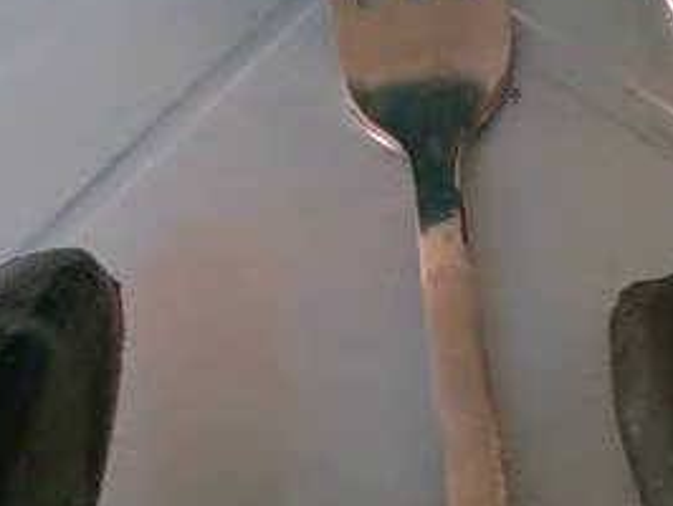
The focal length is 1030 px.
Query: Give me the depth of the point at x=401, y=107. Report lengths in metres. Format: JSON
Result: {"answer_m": 0.127}
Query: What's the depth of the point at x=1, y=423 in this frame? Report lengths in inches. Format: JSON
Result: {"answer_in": 2.7}
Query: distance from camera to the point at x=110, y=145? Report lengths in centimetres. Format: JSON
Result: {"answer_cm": 14.0}
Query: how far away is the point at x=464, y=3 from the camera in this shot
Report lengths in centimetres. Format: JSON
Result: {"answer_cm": 13.4}
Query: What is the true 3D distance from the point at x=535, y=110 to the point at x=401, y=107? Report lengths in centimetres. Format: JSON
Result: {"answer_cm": 1.6}
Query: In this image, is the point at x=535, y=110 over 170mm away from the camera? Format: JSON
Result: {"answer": false}
